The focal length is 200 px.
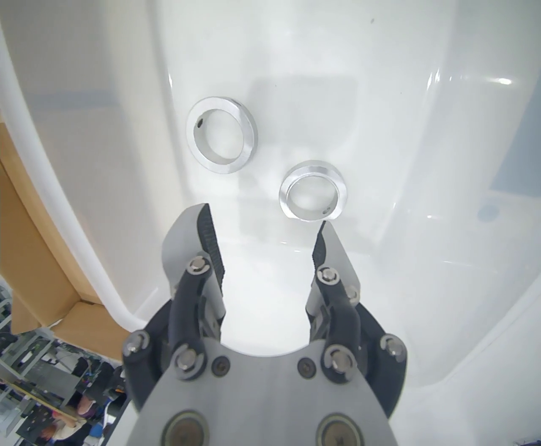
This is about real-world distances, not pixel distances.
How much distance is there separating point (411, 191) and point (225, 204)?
0.147 m

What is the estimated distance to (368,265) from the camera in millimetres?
184

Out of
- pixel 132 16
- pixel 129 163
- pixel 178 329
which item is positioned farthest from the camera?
pixel 129 163

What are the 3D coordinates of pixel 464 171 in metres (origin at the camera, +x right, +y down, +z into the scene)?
(0.136, -0.037, 0.128)

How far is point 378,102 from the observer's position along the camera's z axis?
121 mm

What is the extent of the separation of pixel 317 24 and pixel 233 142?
86mm

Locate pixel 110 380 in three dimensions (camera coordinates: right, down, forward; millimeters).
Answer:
(-2172, 2198, 2665)

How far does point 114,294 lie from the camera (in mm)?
121

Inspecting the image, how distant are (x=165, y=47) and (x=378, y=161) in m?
0.164

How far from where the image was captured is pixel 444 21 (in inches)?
3.67

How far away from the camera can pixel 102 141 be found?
14.3 centimetres

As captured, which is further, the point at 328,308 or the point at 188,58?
the point at 188,58

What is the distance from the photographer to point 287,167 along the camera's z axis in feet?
0.504

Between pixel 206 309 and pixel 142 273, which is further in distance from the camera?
pixel 142 273

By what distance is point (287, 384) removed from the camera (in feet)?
0.177

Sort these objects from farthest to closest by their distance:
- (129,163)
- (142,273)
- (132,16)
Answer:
1. (142,273)
2. (129,163)
3. (132,16)

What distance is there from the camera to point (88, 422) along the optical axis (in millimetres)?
2691

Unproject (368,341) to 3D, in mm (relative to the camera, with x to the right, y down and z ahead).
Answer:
(37, 41, 70)

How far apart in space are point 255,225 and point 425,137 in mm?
139

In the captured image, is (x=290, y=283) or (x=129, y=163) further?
(x=290, y=283)

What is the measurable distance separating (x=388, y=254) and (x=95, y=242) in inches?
9.37

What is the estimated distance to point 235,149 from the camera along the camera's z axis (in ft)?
0.504

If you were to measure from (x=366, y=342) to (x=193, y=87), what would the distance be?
176 millimetres
